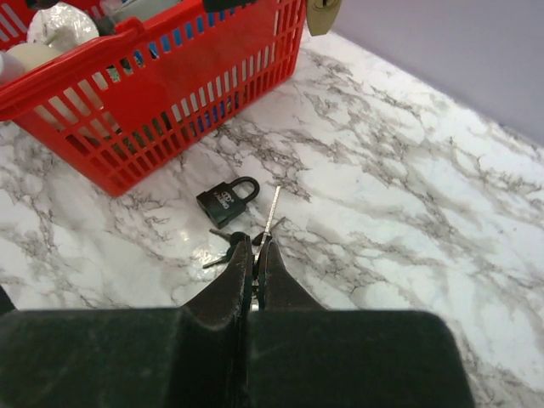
Question: would the black padlock at <222, 204> be more than 13 cm across
Answer: No.

Question: What distance separates the small key at <216, 263> from the camera?
Answer: 44.9 cm.

